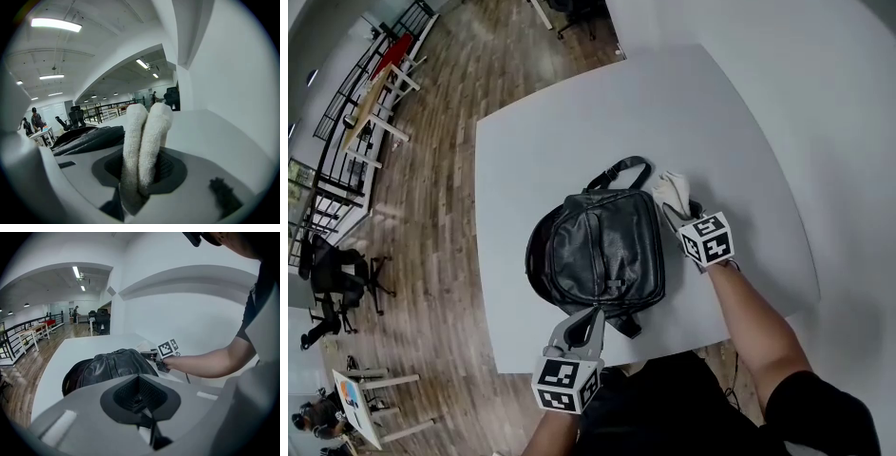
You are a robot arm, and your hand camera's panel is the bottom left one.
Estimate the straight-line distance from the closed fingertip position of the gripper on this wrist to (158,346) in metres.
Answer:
0.202

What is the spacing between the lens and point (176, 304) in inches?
20.42

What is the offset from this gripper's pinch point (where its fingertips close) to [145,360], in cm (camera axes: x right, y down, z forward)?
(2.4, 2.6, 17.7)

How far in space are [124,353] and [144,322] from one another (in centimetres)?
68.8

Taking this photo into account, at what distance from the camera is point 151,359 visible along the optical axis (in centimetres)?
37.0

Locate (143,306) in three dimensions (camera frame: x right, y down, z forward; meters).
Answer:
(0.078, -0.531, 0.878)

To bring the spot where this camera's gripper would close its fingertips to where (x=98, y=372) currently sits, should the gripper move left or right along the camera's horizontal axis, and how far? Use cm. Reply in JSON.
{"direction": "left", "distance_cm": 17.8}

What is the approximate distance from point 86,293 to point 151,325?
632.3 cm

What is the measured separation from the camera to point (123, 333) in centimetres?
152.8

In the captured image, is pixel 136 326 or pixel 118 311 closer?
pixel 136 326

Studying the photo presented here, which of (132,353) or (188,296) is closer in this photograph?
(132,353)

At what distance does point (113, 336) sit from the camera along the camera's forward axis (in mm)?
836

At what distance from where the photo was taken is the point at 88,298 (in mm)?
3959

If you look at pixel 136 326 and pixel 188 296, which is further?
pixel 136 326

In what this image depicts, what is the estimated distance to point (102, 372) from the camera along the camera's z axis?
0.243m

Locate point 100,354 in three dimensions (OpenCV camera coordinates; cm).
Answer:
(-21.4, 6.7, 34.1)

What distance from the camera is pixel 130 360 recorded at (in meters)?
0.298

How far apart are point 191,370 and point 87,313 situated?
6.645 metres

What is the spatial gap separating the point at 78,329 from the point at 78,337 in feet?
4.475

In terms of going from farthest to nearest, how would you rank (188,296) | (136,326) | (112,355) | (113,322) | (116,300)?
1. (113,322)
2. (116,300)
3. (136,326)
4. (188,296)
5. (112,355)

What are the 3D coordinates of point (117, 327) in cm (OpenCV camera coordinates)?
(-49.9, -36.9, 152.4)

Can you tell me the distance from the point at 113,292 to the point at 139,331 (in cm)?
114.6

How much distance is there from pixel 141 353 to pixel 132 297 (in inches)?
44.92

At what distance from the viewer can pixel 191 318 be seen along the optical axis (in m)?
0.446

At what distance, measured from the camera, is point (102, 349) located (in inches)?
20.27

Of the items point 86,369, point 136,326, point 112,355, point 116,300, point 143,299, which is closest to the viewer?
point 86,369

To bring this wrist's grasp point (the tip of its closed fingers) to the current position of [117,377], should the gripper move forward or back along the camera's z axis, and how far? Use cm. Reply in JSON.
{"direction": "forward", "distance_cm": 10.8}
